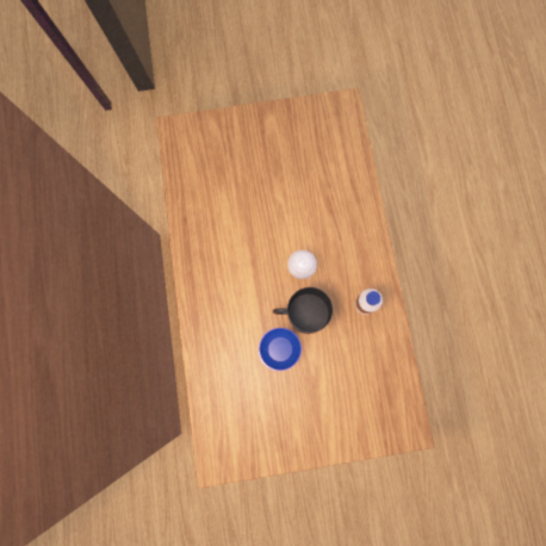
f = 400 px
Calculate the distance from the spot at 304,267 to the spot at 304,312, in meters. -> 0.112
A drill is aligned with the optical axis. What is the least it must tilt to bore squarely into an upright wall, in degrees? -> 78
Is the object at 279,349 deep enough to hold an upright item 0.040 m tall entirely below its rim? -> No
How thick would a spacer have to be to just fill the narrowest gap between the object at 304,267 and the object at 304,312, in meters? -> 0.030
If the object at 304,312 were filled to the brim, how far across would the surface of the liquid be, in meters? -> 0.096
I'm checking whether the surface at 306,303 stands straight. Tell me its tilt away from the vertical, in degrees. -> 90
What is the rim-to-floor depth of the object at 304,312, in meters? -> 0.088
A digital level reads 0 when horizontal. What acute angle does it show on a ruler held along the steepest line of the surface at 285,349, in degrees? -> 2
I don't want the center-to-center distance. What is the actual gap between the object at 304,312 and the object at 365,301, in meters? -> 0.062
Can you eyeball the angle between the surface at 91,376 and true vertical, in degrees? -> 0
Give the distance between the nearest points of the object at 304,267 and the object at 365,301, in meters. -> 0.114
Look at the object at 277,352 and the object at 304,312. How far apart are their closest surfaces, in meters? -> 0.008
